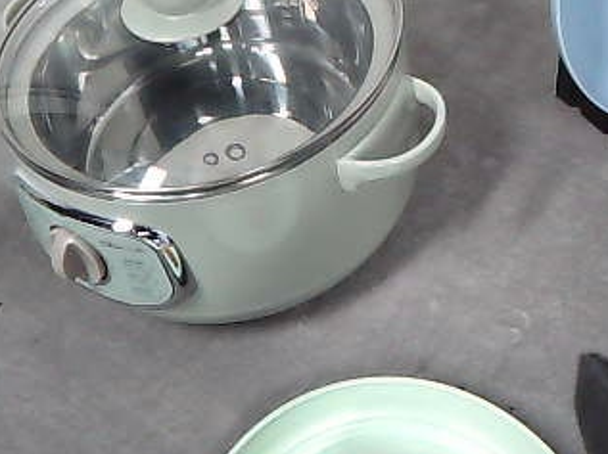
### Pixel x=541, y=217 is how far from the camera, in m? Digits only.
0.549

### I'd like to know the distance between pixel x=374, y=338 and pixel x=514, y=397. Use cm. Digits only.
8.4

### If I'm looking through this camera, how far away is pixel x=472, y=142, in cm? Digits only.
59.4

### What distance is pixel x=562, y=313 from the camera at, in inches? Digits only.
20.0

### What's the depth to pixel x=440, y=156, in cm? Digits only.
59.1

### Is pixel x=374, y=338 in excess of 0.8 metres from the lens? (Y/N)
N.

